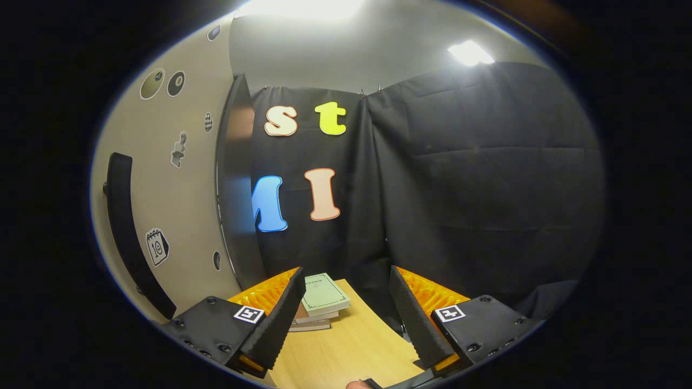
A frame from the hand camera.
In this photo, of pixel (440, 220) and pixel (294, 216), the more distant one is pixel (294, 216).
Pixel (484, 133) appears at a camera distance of 483 millimetres.
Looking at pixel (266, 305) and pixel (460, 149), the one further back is pixel (460, 149).
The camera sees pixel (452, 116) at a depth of 576 millimetres.
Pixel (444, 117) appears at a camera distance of 605 millimetres.
